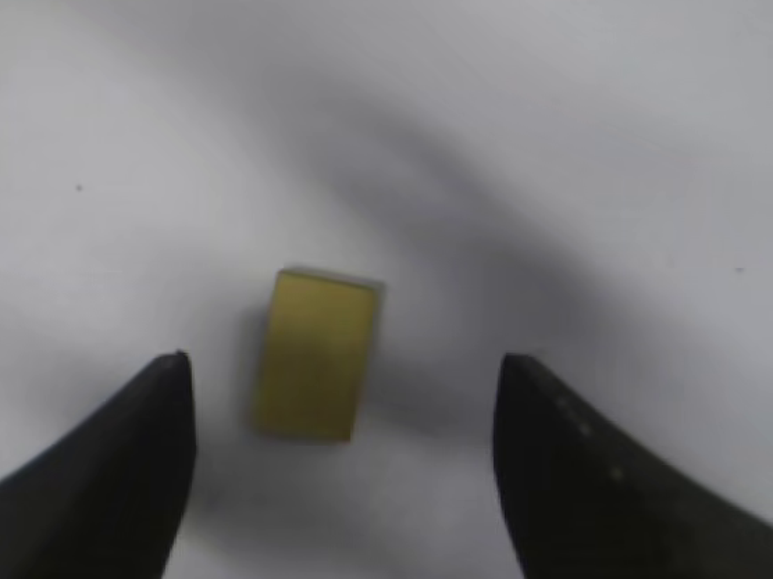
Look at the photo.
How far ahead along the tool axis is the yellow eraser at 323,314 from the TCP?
Around 2.4 centimeters forward.
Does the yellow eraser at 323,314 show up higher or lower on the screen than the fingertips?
The yellow eraser at 323,314 is higher in the camera image.
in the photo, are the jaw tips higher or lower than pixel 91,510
In the photo, the jaw tips appear higher than pixel 91,510.
